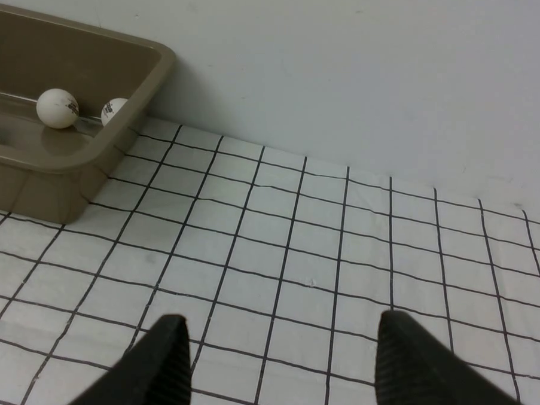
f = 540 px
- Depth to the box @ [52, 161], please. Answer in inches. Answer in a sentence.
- Measured from the camera, the box @ [52, 161] is 15.3 inches away.
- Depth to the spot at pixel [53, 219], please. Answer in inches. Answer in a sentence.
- Measured from the camera, the spot at pixel [53, 219] is 18.0 inches away.
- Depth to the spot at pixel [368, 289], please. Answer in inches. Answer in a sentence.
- Measured from the camera, the spot at pixel [368, 289] is 18.2 inches away.
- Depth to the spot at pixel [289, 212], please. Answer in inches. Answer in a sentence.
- Measured from the camera, the spot at pixel [289, 212] is 20.6 inches away.
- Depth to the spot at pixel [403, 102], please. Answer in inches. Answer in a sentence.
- Measured from the camera, the spot at pixel [403, 102] is 21.3 inches away.
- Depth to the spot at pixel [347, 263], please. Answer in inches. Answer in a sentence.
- Measured from the camera, the spot at pixel [347, 263] is 19.1 inches away.
